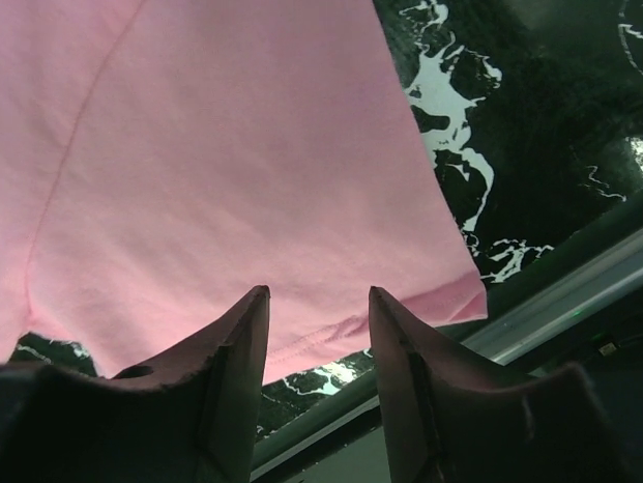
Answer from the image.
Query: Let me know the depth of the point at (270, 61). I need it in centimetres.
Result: 13.0 centimetres from the camera.
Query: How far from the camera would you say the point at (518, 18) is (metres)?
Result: That's 0.128 metres.
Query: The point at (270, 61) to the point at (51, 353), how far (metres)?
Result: 0.177 metres
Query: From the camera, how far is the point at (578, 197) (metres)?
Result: That's 0.166 metres.
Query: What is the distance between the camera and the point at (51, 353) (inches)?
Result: Its depth is about 7.8 inches.
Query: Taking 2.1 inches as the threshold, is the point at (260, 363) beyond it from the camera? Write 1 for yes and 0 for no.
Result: 1
